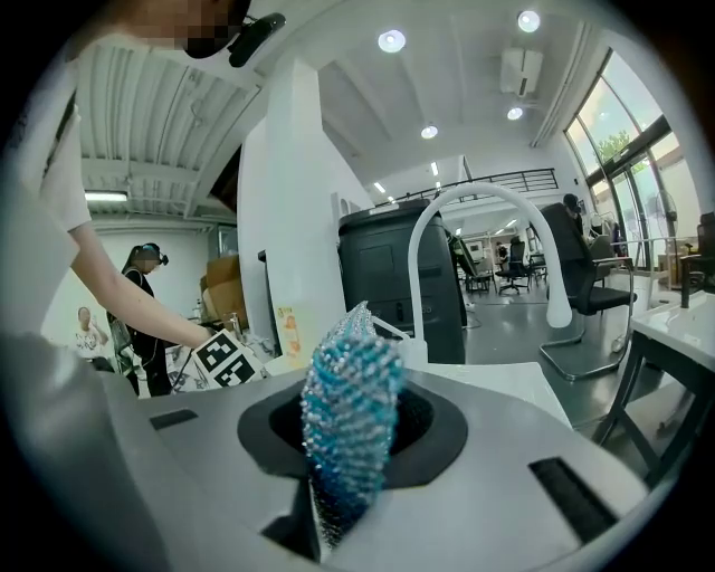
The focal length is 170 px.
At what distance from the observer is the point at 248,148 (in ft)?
4.038

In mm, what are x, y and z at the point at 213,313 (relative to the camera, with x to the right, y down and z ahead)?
(-1281, 265, 1232)

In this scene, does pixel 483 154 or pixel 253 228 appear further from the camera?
pixel 483 154

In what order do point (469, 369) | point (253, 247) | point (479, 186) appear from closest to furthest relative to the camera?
point (479, 186)
point (469, 369)
point (253, 247)

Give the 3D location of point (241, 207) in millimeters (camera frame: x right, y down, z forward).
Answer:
(-1006, -669, 1231)

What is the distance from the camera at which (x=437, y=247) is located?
2.313 ft

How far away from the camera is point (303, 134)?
61.9cm

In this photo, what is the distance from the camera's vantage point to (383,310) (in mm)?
764

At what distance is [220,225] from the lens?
5.840ft

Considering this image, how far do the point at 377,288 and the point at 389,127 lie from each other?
19.838 feet

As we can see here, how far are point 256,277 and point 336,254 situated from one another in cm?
92.6

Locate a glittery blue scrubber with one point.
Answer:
[349, 415]

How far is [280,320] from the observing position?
45.3 cm

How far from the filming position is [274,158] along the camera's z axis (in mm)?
605

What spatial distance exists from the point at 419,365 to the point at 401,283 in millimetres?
486

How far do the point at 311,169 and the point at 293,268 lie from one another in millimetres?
474

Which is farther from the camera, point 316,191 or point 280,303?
point 316,191

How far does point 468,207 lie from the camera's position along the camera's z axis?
14.393 ft
